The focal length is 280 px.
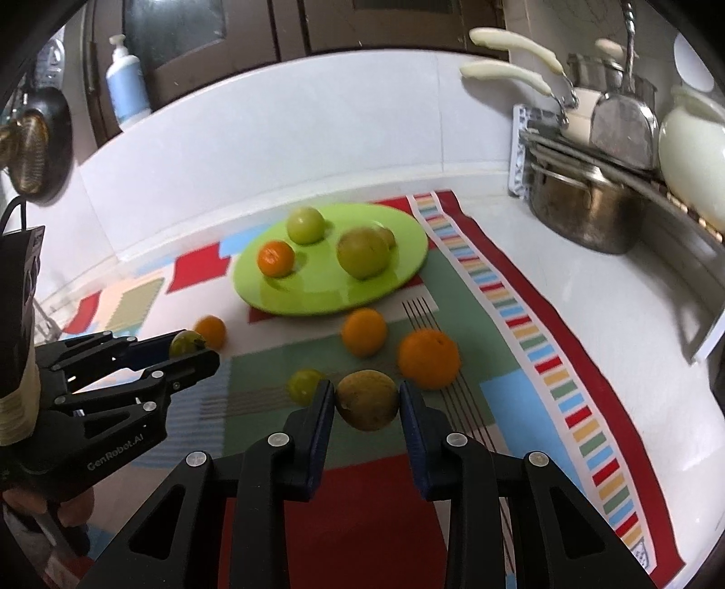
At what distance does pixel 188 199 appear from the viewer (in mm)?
335

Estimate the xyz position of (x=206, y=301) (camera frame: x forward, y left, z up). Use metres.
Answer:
(0.293, 0.190, 0.012)

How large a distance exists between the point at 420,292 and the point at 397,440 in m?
0.142

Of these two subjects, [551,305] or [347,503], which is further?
[551,305]

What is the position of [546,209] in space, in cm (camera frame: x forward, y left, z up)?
(31.6, -25.5, 14.4)

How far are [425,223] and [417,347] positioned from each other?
0.754ft

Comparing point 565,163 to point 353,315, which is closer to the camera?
point 353,315

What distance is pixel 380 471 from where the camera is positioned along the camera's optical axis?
147mm

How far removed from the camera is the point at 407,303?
0.818ft

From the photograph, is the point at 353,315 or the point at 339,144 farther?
the point at 339,144

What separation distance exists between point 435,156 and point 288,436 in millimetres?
427

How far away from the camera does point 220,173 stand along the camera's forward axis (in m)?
0.326

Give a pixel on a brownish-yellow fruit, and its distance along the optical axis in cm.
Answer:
[367, 400], 10.7 cm

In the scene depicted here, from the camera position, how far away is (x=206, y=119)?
0.871ft

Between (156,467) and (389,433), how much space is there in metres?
0.189

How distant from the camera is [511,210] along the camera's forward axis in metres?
0.374

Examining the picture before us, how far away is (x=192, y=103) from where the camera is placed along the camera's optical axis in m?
0.241

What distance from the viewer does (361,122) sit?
1.059 feet
